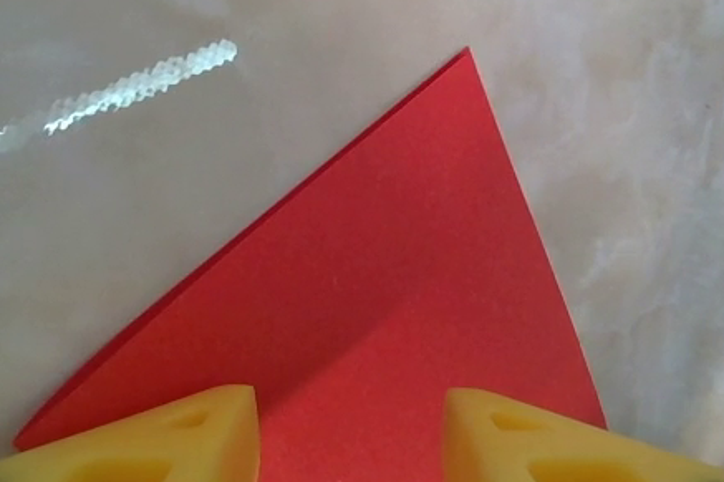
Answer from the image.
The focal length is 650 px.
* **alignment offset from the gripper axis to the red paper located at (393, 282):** 0.8 centimeters right, 0.6 centimeters up.
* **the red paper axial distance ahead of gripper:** 2.5 centimeters.
